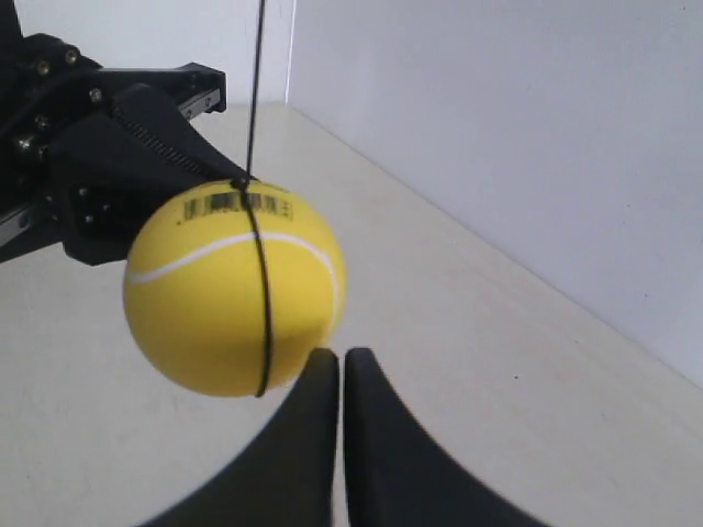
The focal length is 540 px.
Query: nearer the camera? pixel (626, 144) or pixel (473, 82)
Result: pixel (626, 144)
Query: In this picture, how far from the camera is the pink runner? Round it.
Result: I can't answer that: there isn't a pink runner in the photo.
